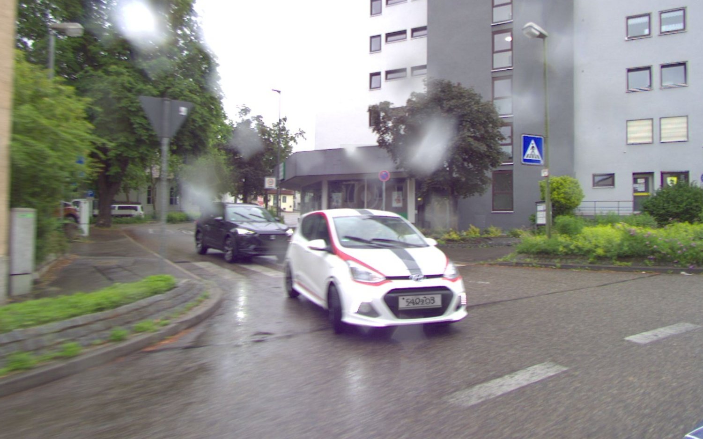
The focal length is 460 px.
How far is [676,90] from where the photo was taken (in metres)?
24.8

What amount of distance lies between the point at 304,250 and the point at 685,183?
68.9 ft

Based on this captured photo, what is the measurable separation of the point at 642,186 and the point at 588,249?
17.4 metres

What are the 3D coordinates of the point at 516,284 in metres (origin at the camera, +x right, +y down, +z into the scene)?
(3.19, 1.20, 9.27)

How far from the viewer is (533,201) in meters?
27.2

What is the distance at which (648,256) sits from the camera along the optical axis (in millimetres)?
11411

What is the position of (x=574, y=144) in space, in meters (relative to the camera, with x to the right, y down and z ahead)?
(12.30, -3.99, 26.29)

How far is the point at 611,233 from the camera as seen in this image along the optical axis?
12290 millimetres

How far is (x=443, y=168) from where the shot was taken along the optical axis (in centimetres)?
1875

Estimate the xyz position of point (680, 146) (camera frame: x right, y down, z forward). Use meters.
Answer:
(16.83, -3.63, 24.68)

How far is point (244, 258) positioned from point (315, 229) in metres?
6.99

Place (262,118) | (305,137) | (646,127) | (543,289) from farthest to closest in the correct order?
(305,137) → (262,118) → (646,127) → (543,289)

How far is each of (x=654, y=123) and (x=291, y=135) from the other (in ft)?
95.8

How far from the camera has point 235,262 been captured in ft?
41.0

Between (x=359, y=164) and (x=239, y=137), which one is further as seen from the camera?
(x=239, y=137)

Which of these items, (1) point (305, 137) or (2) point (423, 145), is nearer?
(2) point (423, 145)

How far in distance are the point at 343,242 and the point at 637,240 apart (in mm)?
8161

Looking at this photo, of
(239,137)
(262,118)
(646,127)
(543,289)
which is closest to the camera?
(543,289)

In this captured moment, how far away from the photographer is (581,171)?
87.3 feet

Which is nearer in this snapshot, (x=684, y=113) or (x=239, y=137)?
(x=684, y=113)

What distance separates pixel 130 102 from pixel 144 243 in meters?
6.65

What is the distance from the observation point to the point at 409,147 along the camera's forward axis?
19306 mm

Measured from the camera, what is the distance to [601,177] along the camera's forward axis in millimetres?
32025
